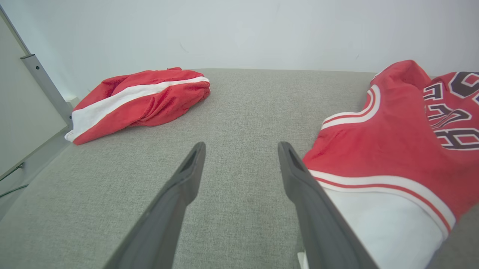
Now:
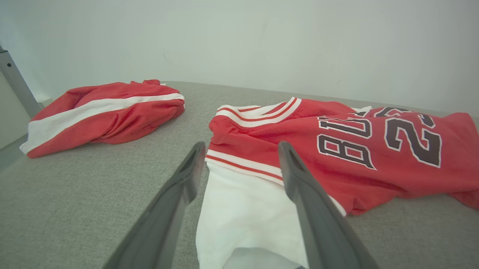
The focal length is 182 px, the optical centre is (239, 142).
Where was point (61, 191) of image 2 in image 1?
[112, 168]
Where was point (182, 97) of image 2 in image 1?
[207, 80]
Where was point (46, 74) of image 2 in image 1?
[70, 74]
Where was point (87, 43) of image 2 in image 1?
[106, 40]
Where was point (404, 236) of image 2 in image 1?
hidden
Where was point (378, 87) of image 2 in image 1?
[401, 58]
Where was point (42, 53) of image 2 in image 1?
[64, 54]
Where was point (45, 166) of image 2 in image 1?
[93, 149]
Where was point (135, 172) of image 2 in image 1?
[176, 148]
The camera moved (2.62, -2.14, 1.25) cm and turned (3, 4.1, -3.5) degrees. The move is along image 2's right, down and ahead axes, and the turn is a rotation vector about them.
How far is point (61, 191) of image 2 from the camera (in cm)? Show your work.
Same point in image 1: (112, 168)
Lens distortion: too large to triangulate
Depth: about 19.7 cm
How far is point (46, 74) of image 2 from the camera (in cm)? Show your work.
Same point in image 1: (70, 74)
Lens distortion: too large to triangulate
Depth: about 69.2 cm
